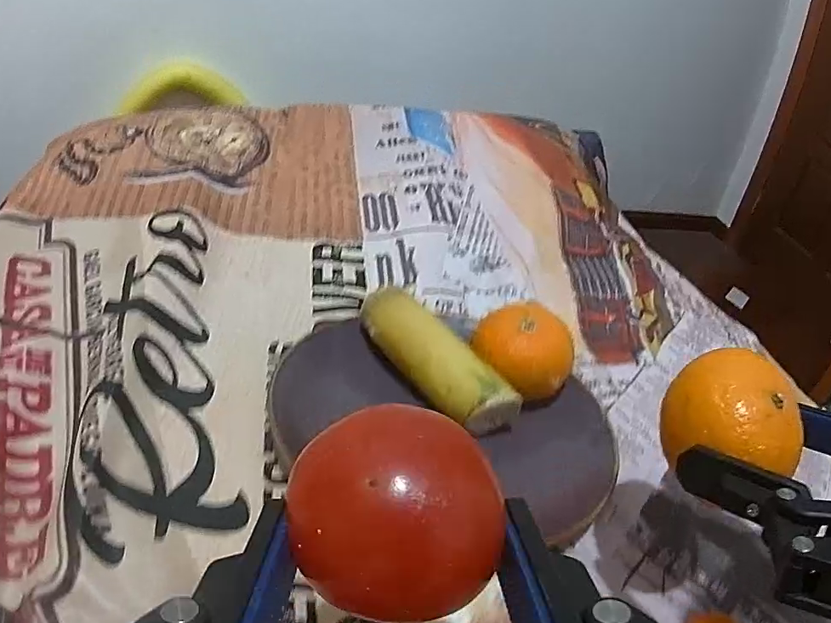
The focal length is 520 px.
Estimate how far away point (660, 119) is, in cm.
150.8
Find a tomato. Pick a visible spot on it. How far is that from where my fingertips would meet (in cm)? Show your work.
Where the fingertips would meet: pixel (397, 514), depth ≈ 13.1 cm
Tomato: pixel (395, 512), depth ≈ 9.6 cm
Forward = object depth - fingertip depth = 9.6 - 13.1 = -3.5 cm
Right of the fingertips ≈ 0.0 cm
Down from the fingertips ≈ -1.0 cm
Straight-line distance = √(forward² + right² + down²) = √((-3.5)² + 0.0² + (-1.0)²) = 3.6 cm
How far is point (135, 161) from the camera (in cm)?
40.4
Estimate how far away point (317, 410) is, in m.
0.28
